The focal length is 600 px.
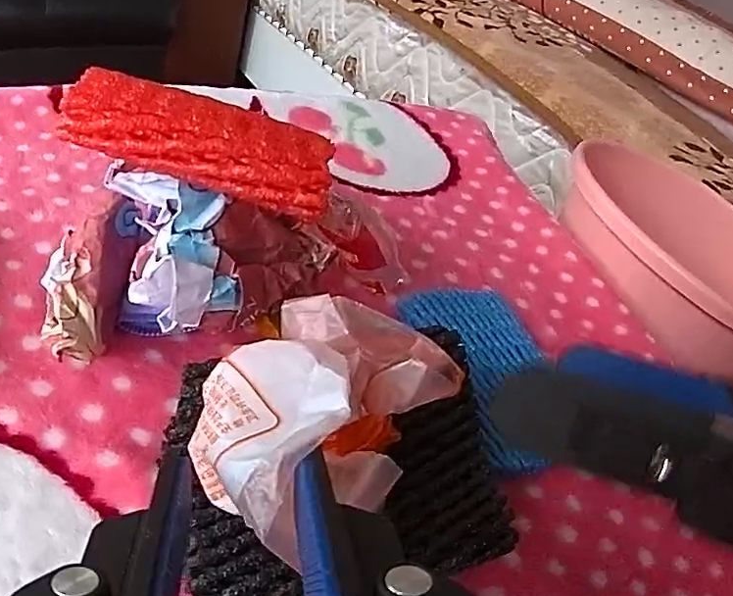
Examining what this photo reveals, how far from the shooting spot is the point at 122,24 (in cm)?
108.1

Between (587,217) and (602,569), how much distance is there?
0.742 ft

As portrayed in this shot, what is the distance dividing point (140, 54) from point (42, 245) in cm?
112.2

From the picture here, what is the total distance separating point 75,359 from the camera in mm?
189

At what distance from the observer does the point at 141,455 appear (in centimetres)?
17.1

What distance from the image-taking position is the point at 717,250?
462mm

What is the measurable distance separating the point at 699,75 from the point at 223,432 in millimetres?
828

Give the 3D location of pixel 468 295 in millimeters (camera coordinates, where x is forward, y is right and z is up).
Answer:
(268, 46, 1)

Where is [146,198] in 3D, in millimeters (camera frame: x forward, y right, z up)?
(192, -73, 34)

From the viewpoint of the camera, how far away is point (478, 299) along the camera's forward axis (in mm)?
267

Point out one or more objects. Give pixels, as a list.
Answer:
- pink bin [689, 265]
- red foam net [198, 137]
- black foam net [434, 480]

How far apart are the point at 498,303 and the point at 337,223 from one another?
0.097 m

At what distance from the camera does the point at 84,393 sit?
180 millimetres

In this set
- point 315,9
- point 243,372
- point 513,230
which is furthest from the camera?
point 315,9

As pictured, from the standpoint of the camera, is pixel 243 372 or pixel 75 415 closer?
pixel 243 372

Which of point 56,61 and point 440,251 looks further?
point 56,61

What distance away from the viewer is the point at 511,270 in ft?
1.032

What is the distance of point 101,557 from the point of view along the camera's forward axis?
0.080 meters
